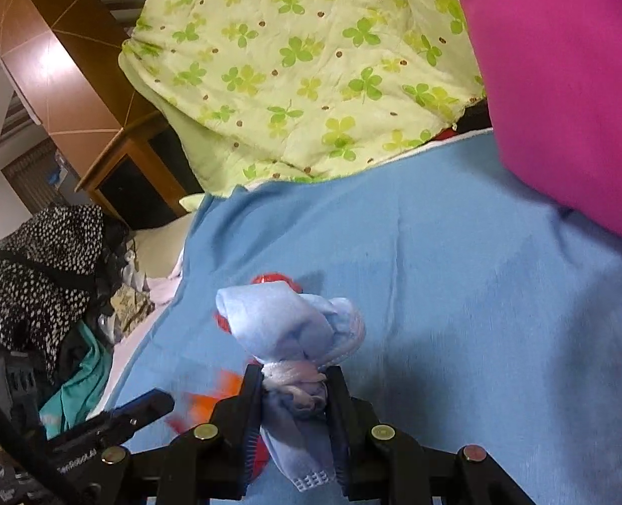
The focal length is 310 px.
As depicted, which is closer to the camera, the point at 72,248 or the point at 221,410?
the point at 221,410

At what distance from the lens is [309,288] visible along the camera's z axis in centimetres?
41.4

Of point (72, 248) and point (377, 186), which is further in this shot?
point (72, 248)

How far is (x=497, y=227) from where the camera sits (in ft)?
1.033

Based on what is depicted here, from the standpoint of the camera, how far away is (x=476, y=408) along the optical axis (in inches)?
7.35

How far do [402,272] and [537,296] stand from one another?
15.7 cm

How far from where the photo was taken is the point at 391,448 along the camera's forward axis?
0.064 m

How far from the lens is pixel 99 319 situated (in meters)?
0.693

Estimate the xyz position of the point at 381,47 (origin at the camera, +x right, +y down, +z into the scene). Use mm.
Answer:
(202, -574, 704)

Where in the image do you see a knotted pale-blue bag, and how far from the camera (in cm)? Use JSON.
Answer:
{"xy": [285, 324], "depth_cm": 10.5}

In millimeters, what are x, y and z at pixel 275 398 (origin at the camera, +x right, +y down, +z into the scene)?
(-12, 51, 99)

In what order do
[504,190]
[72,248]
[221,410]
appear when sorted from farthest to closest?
1. [72,248]
2. [504,190]
3. [221,410]

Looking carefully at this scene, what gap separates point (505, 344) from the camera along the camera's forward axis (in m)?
0.212

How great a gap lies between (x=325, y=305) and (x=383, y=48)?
0.854 meters

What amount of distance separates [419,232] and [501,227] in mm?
111

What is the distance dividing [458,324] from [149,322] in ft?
2.212

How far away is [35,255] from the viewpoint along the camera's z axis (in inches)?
26.20

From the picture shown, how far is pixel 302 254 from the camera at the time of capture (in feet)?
1.645
